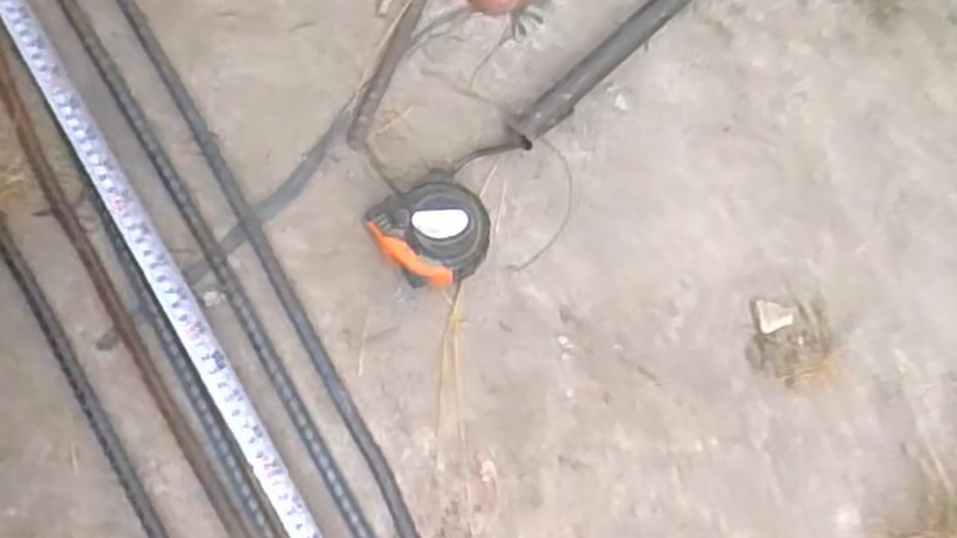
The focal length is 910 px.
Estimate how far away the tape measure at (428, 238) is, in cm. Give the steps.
Opposite edges: (397, 192), (459, 285)
True size ≈ 7.4 cm
Size in the image = sqrt((459 - 397)^2 + (285 - 192)^2) = 112 px
Depth = focal length * true size / size in the image = 910 * 7.4 / 112 = 60.1 cm
